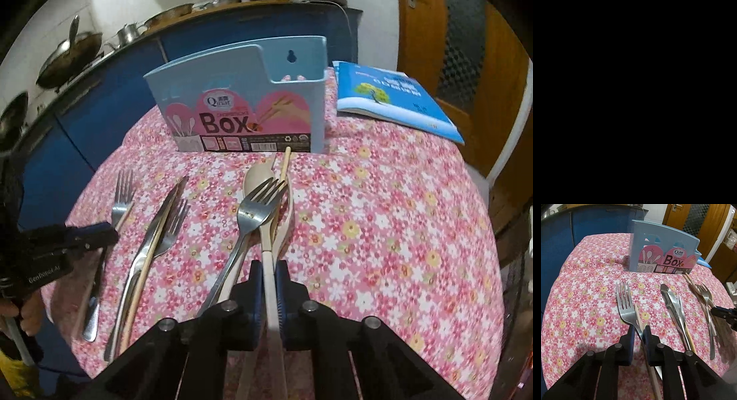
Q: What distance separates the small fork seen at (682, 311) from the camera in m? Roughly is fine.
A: The small fork seen at (682, 311) sits about 0.16m away.
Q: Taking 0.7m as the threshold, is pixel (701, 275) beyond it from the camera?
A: No
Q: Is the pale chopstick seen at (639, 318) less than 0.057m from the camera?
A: No
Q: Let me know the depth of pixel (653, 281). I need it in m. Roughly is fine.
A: The camera is 0.19m from pixel (653, 281).
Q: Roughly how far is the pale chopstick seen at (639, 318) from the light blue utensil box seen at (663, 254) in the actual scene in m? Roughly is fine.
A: It's about 0.14m.
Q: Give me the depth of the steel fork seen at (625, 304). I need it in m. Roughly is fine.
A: It's roughly 0.15m from the lens.
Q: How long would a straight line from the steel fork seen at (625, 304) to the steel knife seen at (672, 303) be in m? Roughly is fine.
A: Around 0.08m.
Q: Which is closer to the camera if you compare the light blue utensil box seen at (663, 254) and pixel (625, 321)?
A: That would be pixel (625, 321).
